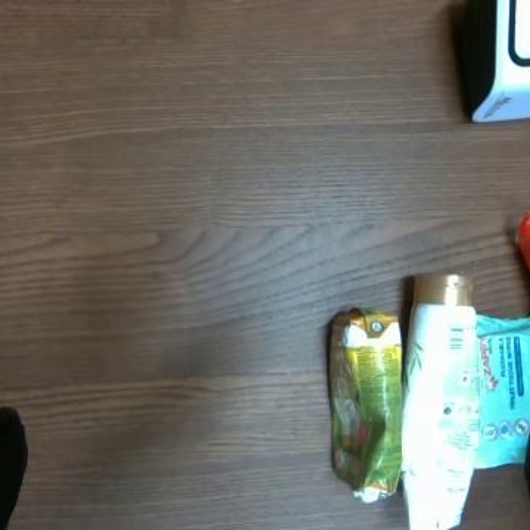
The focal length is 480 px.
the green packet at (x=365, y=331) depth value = 36 centimetres
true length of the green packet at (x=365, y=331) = 14 centimetres
